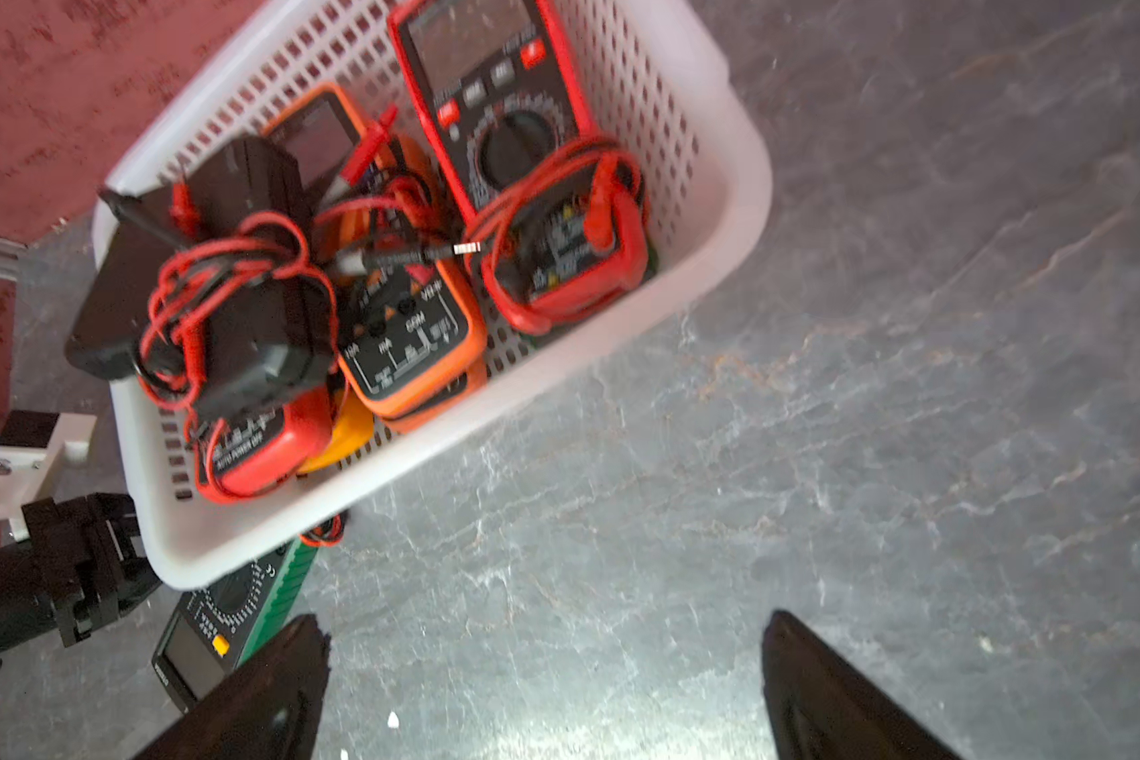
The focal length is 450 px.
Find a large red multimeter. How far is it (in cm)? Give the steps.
Pixel: (483, 47)
Edge pixels: (418, 115), (571, 58)
Size in pixels = sqrt((571 - 418)^2 + (115 - 58)^2) = 163 px
Physical size: about 7.8 cm
Depth = focal length * physical size / size in pixels = 450 * 7.8 / 163 = 21.5 cm
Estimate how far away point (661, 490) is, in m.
0.256
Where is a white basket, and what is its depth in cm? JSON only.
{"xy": [653, 64], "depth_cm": 18.4}
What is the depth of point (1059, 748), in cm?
18.9
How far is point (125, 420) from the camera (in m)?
0.264
